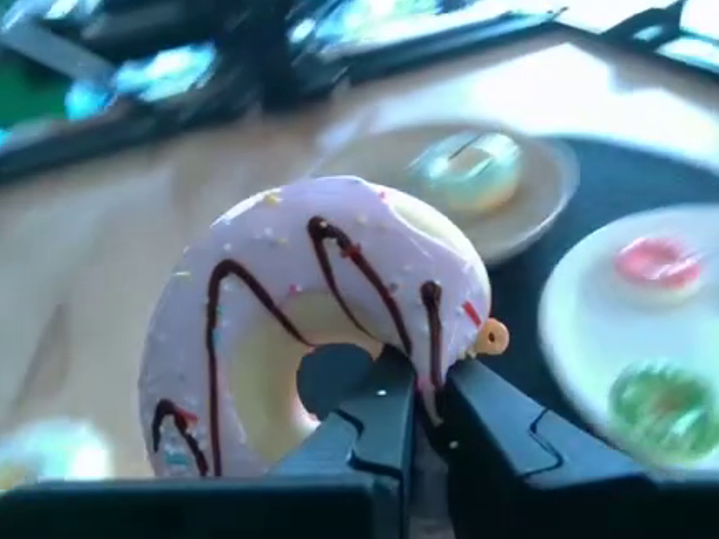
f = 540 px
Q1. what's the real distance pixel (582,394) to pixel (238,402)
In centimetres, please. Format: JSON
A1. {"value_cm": 18.6}

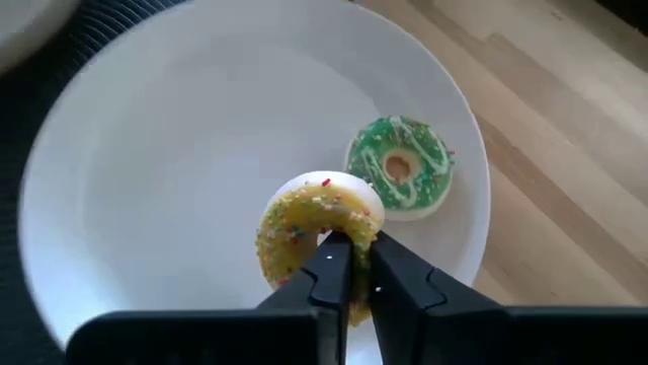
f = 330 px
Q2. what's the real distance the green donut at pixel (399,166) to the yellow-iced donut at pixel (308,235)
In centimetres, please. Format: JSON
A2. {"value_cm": 6.7}

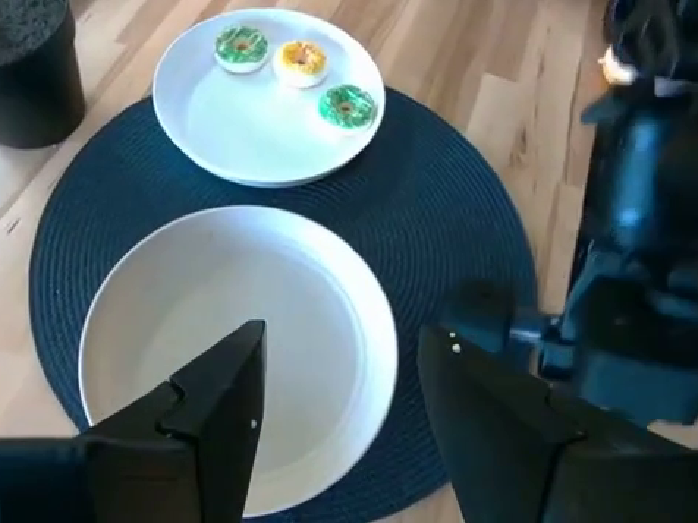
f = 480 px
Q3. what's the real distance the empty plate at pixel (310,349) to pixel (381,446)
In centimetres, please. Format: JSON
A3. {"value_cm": 7.8}

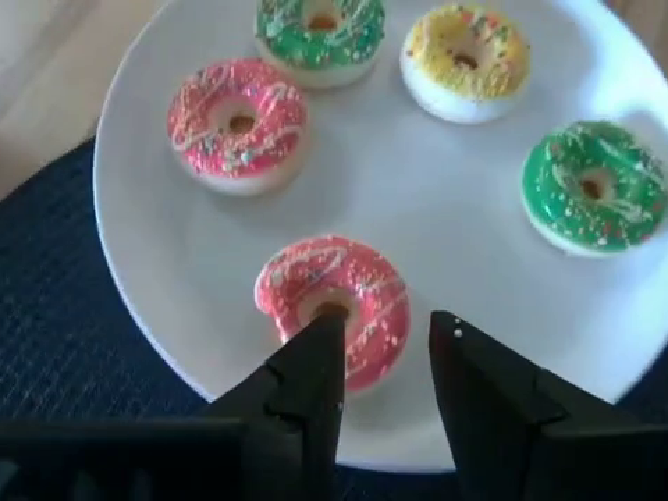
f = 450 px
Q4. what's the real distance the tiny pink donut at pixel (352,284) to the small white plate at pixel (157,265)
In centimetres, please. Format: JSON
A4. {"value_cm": 5.9}

